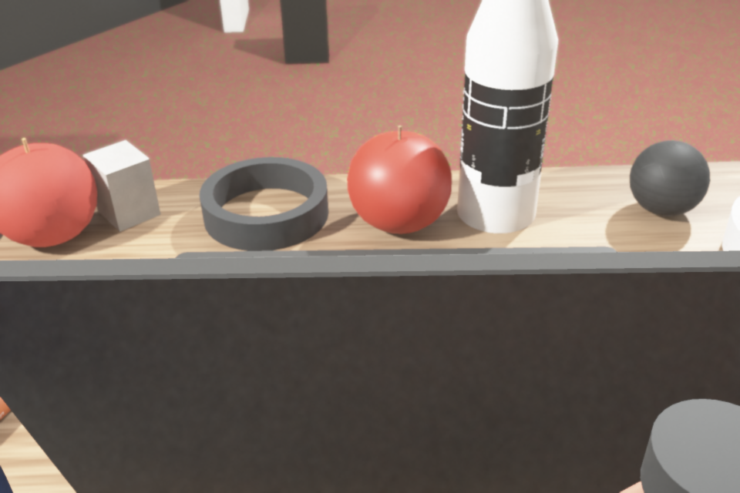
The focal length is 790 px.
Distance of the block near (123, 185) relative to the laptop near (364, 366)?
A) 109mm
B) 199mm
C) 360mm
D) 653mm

C) 360mm

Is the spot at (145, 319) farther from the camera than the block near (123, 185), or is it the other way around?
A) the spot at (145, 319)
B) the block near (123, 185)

B) the block near (123, 185)

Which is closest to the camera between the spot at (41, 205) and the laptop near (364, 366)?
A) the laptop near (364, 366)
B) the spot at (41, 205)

A) the laptop near (364, 366)

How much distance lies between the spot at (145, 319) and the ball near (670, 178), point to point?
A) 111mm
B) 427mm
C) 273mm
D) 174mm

B) 427mm

